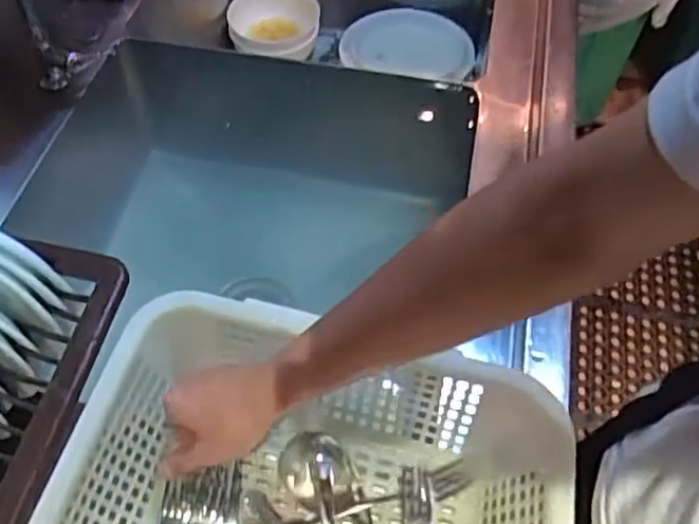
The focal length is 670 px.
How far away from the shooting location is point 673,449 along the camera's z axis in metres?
0.475

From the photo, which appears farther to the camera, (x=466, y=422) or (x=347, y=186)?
(x=347, y=186)

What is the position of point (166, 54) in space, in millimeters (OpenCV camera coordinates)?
(-252, -286, 888)

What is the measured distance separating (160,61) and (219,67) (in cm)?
8.3

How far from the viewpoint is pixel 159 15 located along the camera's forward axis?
122.3cm

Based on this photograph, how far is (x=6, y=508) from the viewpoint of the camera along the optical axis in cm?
46.5

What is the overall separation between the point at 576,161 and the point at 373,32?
1.066 m

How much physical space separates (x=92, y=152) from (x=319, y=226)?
0.345 metres

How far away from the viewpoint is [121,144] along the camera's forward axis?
94.1 cm

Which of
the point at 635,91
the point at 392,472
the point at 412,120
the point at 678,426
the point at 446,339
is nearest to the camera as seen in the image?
the point at 446,339

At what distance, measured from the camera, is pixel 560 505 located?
47.2 centimetres

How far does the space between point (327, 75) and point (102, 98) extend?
32.3 centimetres

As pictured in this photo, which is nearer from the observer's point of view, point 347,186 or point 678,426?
point 678,426

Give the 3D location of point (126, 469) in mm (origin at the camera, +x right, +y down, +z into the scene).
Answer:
(-179, 165, 538)

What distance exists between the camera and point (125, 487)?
0.543 m

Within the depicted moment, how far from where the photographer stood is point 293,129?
37.43 inches

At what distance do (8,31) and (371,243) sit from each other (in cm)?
59.0

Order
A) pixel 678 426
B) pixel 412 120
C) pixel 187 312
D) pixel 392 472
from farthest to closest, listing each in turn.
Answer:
1. pixel 412 120
2. pixel 392 472
3. pixel 187 312
4. pixel 678 426

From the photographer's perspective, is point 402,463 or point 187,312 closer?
point 187,312

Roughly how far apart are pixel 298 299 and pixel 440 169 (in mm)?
280

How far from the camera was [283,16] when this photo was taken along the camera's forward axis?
53.66 inches

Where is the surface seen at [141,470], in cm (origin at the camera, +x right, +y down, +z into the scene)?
(-17.3, 17.1, 55.7)

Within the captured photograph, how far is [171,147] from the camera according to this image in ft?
3.161
